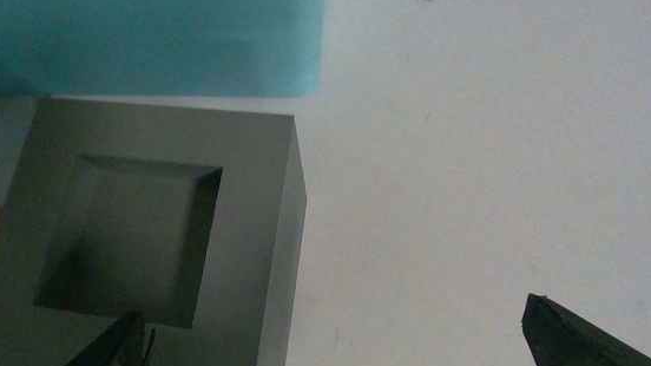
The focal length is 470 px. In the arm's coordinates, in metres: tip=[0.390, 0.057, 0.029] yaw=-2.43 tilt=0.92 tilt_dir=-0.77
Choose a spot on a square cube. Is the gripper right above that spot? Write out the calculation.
Square cube: at (155, 234)
Spot straight below the gripper: (322, 359)
Offset right in the image ≈ -0.052 m
Offset up in the image ≈ 0.032 m
Image right, in the arm's axes = (cos(yaw), sin(yaw)) = (cos(-2.43), sin(-2.43)) = (-0.757, -0.653)
Image up, in the arm's axes = (-sin(yaw), cos(yaw)) = (0.653, -0.757)
Move = offset right * image right + offset up * image up = -0.052 * (-0.757, -0.653) + 0.032 * (0.653, -0.757) = (0.060, 0.010) m
New position = tip + move = (0.390, 0.057) + (0.060, 0.010) = (0.450, 0.067) m
Distance to move = sqrt(0.060^2 + 0.010^2) = 0.061 m
Lined up (within 0.02 m)? 0.061 >= 0.02, so no
